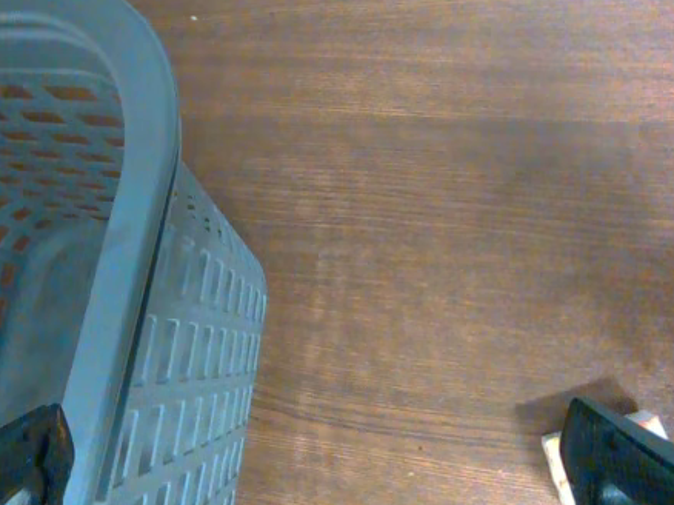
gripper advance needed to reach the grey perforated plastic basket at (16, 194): 29.4 centimetres
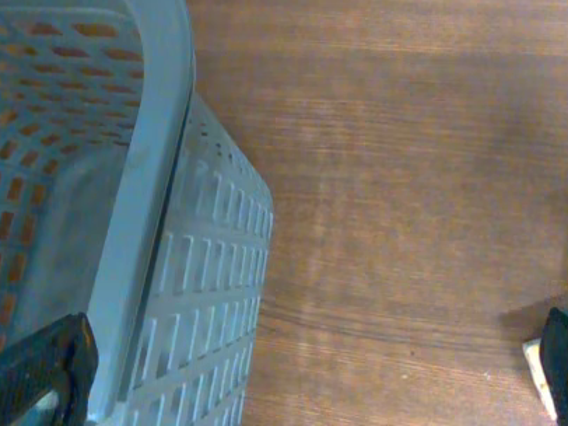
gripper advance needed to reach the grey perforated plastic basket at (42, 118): 28.9 centimetres
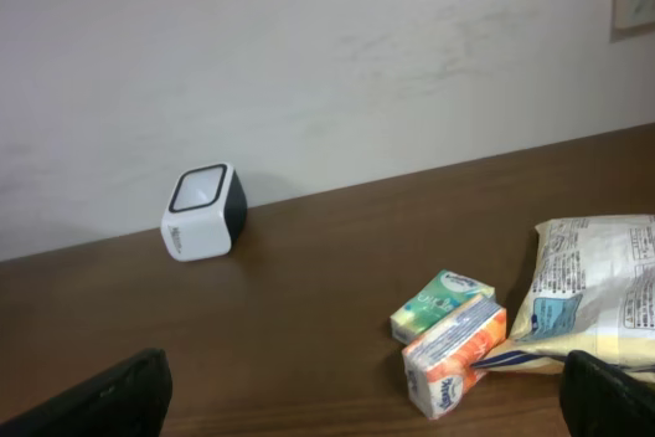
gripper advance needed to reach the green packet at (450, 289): 20.5 centimetres
